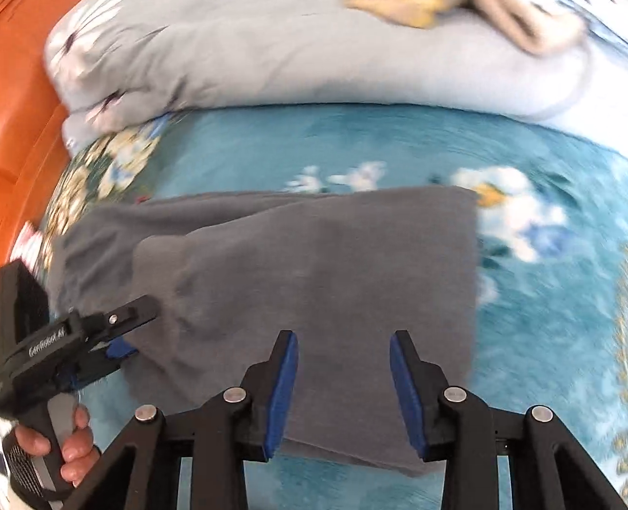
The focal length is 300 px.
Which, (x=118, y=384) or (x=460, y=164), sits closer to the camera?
(x=460, y=164)

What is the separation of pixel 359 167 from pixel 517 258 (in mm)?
145

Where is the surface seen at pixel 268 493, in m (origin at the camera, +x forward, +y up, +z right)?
(0.177, -0.184, -0.040)

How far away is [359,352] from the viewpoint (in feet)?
0.538

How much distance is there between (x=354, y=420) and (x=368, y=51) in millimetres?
298

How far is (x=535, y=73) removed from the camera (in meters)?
0.172

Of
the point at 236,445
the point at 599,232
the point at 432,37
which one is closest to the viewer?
the point at 236,445

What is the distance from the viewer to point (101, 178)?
0.443 m

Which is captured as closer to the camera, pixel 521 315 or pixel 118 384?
pixel 521 315

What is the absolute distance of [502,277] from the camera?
17.3 centimetres

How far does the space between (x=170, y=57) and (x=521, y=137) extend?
1.502ft

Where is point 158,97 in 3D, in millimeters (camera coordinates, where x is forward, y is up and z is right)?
(364, 235, -240)

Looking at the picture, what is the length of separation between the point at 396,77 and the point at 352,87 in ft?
0.139

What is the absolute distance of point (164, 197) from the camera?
0.340 m

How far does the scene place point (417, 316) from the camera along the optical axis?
6.37 inches

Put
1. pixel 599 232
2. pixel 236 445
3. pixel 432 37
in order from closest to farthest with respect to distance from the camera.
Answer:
1. pixel 236 445
2. pixel 599 232
3. pixel 432 37

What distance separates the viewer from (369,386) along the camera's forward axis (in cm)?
15.6

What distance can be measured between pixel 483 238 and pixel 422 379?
0.479ft

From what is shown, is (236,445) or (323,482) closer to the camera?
(236,445)

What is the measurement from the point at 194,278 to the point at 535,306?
231 millimetres

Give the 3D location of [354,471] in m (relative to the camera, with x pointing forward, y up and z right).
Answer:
(0.167, -0.150, 0.025)

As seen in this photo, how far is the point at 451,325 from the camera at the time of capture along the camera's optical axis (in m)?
0.155

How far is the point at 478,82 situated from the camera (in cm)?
19.4
